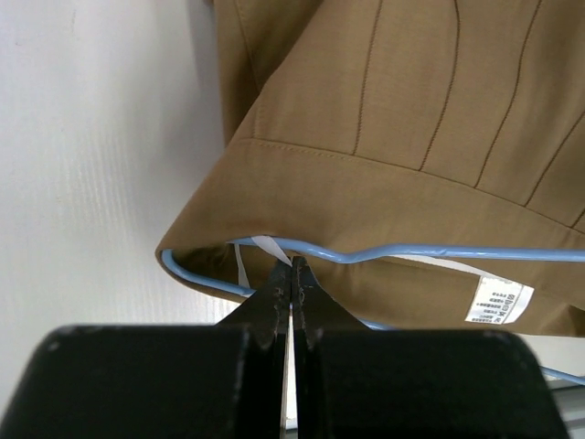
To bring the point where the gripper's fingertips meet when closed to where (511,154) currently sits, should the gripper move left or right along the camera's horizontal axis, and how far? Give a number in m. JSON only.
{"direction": "right", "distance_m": 0.132}

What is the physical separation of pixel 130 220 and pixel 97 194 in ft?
0.065

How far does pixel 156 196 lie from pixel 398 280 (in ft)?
0.484

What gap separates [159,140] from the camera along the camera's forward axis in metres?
0.175

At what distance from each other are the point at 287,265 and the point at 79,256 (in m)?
0.116

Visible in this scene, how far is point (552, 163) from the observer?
0.219 meters

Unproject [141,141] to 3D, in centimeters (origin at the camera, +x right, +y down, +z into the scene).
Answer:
(-7.5, -3.9, 17.3)

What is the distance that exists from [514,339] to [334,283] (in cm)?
17.4

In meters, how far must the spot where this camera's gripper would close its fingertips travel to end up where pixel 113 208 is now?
0.096

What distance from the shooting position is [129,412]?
30mm

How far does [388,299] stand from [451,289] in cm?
4.7

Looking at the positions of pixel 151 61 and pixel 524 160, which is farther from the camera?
pixel 524 160

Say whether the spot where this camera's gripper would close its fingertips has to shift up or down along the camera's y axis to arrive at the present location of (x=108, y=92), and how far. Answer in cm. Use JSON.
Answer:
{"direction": "up", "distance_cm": 7.8}

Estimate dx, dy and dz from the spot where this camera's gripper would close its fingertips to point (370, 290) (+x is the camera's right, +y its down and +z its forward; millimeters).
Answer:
(47, 23, 65)

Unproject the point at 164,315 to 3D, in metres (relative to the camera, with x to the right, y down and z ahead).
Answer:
(-0.071, 0.051, 0.195)

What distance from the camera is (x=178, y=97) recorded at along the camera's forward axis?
0.567 ft

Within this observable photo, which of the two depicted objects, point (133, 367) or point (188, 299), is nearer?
point (133, 367)

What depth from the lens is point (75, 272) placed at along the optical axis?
0.179m

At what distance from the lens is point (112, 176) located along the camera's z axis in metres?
0.174

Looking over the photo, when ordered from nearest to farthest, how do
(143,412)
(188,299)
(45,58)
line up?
(143,412), (45,58), (188,299)

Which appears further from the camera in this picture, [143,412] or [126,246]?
[126,246]

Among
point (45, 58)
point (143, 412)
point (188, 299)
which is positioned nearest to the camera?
point (143, 412)

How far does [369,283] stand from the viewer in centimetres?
21.4

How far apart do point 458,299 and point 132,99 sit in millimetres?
226

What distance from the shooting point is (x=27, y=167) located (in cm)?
16.4

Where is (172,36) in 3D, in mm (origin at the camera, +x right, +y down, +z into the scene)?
(-57, -87, 166)

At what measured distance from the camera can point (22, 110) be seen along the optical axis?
15.9cm
